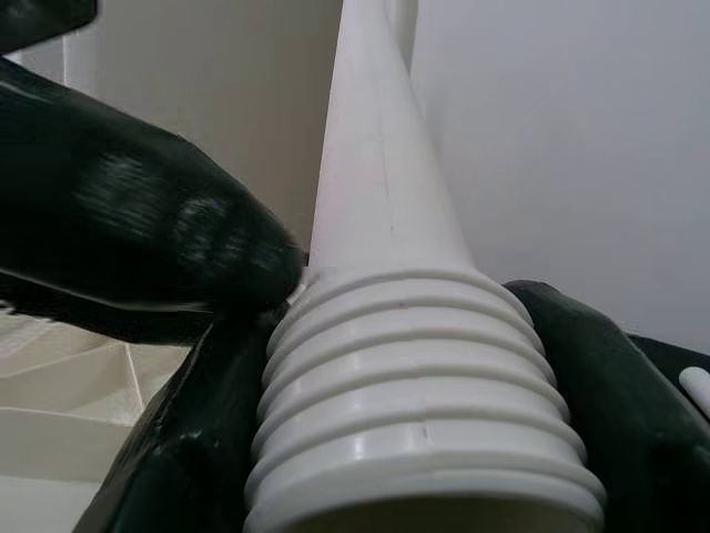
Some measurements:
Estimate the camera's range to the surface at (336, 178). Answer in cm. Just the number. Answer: 9.7
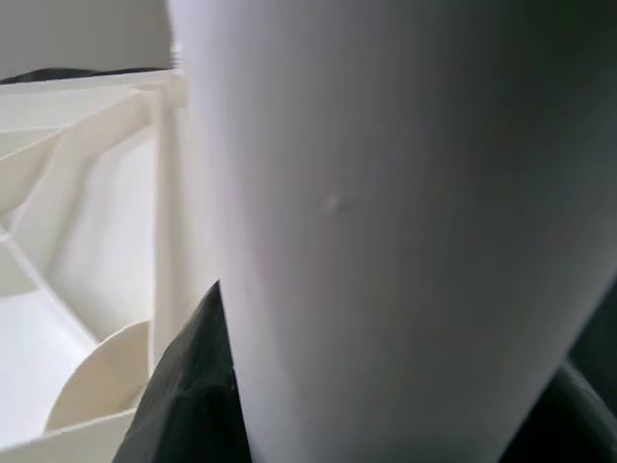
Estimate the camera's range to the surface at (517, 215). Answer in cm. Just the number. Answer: 4.9
